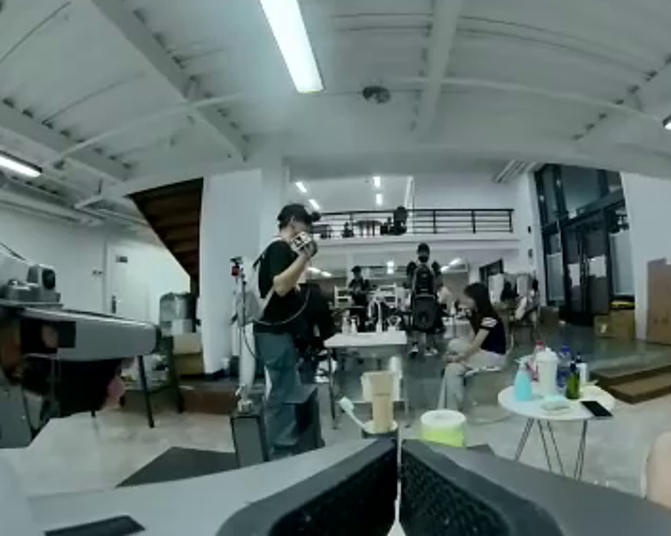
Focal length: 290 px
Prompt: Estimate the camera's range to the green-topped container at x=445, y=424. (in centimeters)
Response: 48.1 centimeters

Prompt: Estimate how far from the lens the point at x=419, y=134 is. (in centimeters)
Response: 271.4 centimeters

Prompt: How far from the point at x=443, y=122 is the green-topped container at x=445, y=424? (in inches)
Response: 116.8 inches

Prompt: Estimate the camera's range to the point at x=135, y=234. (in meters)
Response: 5.491 meters

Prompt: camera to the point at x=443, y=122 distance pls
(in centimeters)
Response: 267.3 centimeters

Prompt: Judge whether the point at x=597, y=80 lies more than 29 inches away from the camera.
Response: Yes

